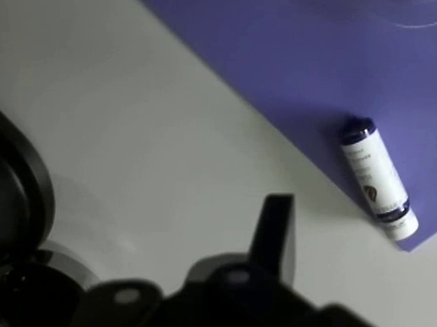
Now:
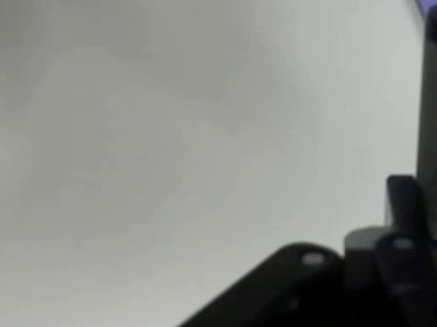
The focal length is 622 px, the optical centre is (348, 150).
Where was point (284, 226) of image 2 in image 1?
hidden
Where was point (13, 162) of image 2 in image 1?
hidden
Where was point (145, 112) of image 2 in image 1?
[181, 248]
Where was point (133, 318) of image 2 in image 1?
out of view
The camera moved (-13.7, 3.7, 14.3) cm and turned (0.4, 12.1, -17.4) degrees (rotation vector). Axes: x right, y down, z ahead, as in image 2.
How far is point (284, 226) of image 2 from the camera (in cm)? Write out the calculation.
In image 1: hidden, so can't triangulate
Depth ≈ 28.2 cm
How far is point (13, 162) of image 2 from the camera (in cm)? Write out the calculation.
In image 1: hidden, so can't triangulate
Depth ≈ 27.6 cm
